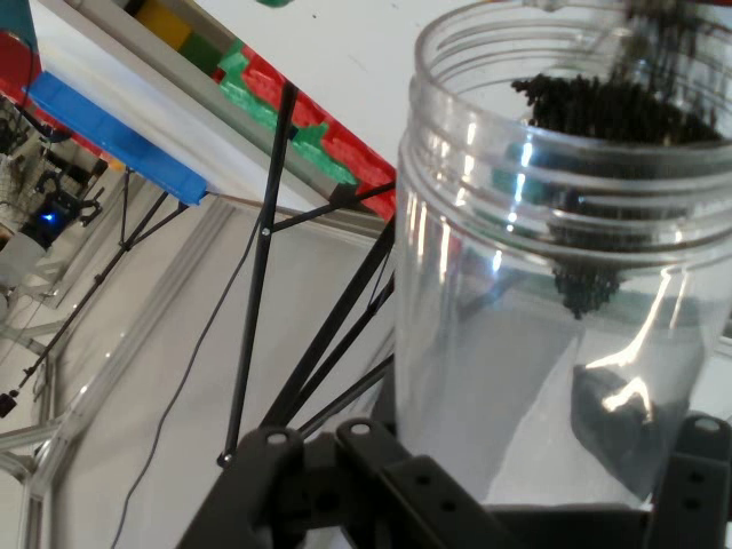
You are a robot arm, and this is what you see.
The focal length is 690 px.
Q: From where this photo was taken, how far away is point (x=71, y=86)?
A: 204.7 centimetres
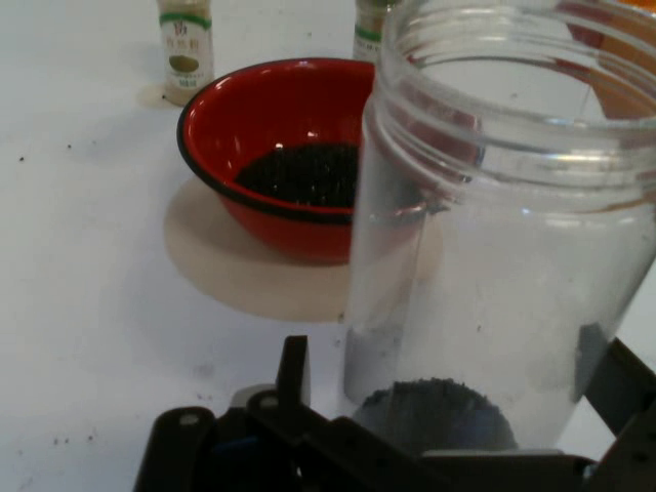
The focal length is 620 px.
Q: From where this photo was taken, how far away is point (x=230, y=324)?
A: 29.5 centimetres
